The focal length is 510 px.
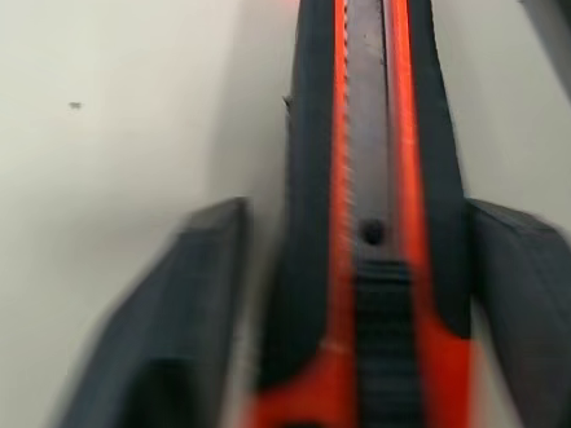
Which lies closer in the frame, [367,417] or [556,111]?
[367,417]

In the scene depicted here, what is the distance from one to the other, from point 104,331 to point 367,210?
0.163 ft

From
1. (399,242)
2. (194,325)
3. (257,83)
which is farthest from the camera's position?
(257,83)

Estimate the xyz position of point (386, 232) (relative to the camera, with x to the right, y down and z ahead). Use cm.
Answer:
(1.9, 0.3, 9.4)

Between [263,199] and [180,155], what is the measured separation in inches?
0.80

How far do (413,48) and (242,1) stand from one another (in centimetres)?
4.2

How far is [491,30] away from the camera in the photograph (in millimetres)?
120

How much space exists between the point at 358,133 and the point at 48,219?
64 mm

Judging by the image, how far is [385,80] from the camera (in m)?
0.106

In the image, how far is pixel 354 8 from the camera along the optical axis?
0.380 feet

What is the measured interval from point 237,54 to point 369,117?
0.034 metres

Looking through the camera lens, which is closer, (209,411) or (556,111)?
(209,411)

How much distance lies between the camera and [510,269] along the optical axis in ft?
0.251

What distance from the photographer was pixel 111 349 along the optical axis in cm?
6.6

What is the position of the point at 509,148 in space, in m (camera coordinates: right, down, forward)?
(0.049, -0.015, 0.109)

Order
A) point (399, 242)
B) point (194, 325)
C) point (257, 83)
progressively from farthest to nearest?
point (257, 83), point (399, 242), point (194, 325)

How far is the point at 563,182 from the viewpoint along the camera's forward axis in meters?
0.108

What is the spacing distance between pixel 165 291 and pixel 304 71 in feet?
0.178

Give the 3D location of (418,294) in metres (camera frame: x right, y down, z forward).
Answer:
(0.022, 0.013, 0.084)

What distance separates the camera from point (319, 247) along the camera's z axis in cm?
8.6

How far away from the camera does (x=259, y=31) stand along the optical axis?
116mm

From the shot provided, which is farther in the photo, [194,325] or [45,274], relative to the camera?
[45,274]

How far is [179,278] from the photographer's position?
0.074 meters
